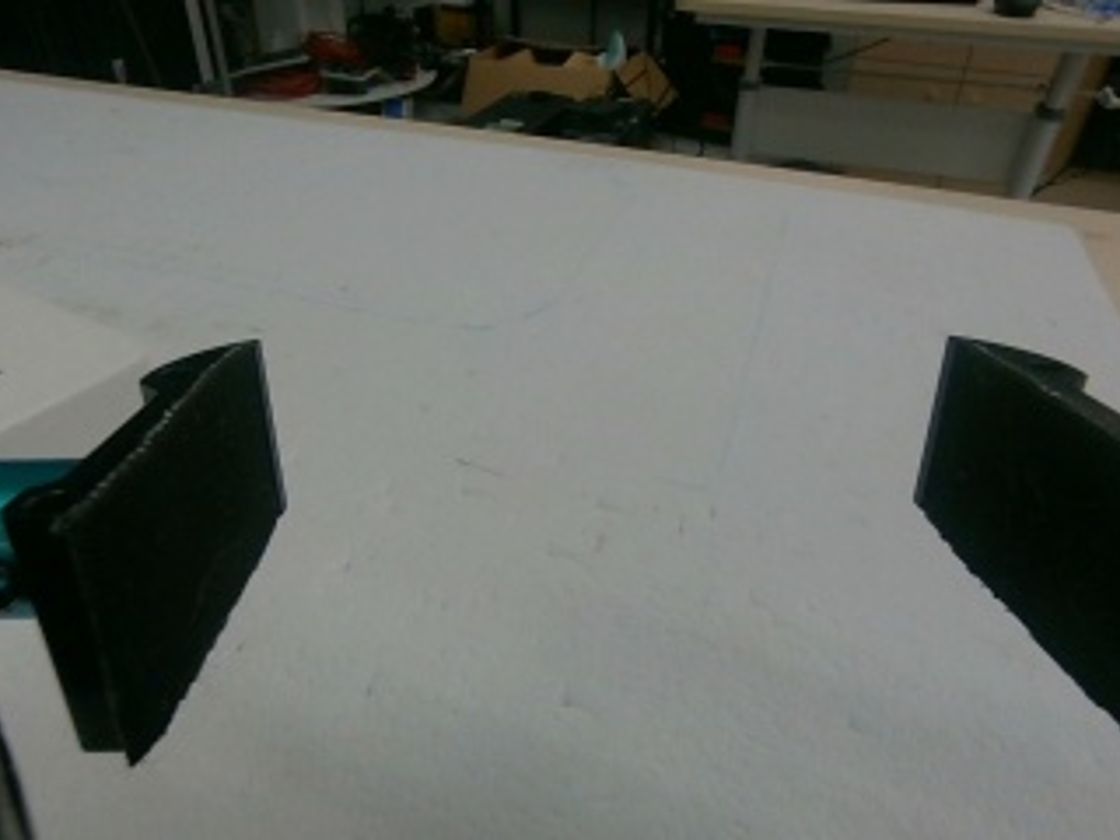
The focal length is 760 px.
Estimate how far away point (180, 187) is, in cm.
36.9
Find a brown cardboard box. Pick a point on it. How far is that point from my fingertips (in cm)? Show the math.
Where the fingertips would meet: pixel (598, 463), depth: about 11.2 cm
Brown cardboard box: pixel (516, 68), depth: about 240.5 cm
Ahead = object depth - fingertip depth = 240.5 - 11.2 = 229.3 cm
Right of the fingertips: about -7.7 cm
Down from the fingertips: about -111.9 cm
Total distance = sqrt(ahead^2 + right^2 + down^2) = sqrt(229.3^2 + (-7.7)^2 + (-111.9)^2) = 255.3 cm
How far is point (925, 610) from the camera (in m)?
0.164
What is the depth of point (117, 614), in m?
0.064
